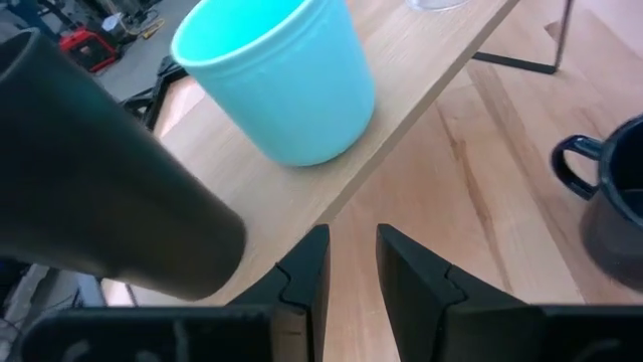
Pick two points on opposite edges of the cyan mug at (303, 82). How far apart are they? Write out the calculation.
Physical span ≈ 9.2 cm
Edge pixels: (199, 82), (373, 82)
Span in pixels = 373 - 199 = 174 px
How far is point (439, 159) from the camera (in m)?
0.341
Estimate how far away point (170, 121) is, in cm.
61.9
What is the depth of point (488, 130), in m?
0.336
